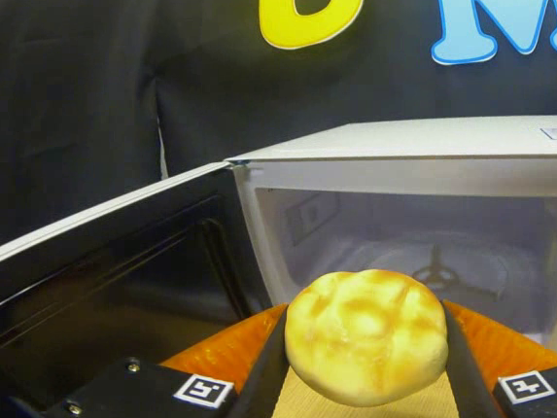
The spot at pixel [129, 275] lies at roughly 18.1 cm from the camera.
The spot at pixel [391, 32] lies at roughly 44.5 cm from the camera.
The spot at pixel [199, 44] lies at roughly 74.1 cm from the camera.
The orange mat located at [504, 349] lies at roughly 7.8 cm from the camera.
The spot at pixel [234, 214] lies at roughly 26.3 cm from the camera.
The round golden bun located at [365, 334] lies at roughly 10.6 cm from the camera.
